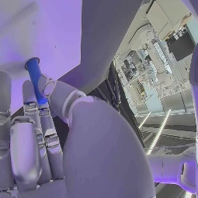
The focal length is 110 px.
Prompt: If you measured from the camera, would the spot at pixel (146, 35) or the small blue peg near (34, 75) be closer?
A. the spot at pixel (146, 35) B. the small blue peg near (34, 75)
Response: B

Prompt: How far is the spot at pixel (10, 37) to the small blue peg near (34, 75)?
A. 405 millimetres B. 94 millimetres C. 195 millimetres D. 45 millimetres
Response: D

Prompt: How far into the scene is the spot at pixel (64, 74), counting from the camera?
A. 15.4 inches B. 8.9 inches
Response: B

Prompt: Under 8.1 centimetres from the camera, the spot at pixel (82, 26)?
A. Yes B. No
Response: B

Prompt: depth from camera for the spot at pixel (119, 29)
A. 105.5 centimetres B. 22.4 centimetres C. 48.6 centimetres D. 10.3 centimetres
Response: B

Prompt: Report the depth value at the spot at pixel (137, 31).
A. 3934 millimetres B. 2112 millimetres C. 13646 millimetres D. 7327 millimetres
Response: B

